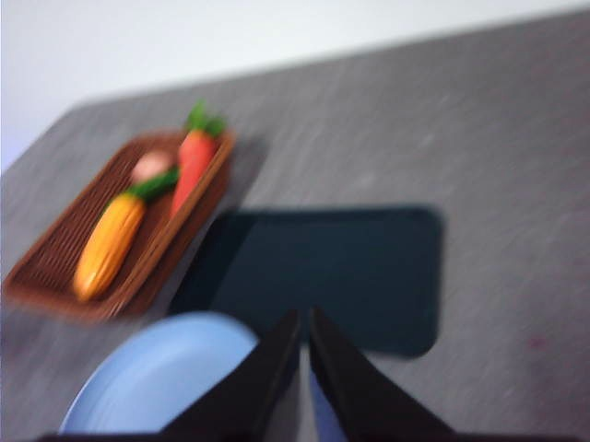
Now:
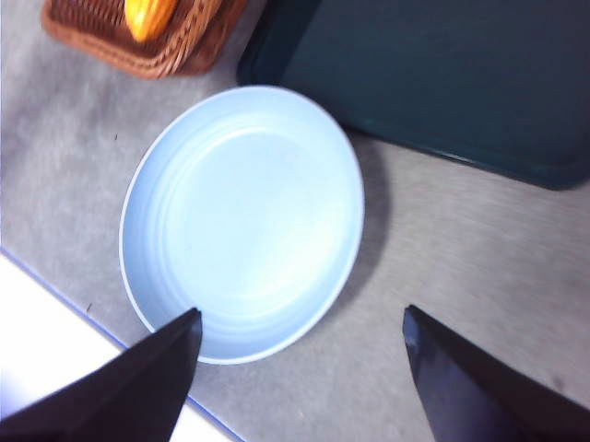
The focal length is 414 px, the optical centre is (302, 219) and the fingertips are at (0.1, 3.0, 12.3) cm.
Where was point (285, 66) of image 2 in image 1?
[213, 296]
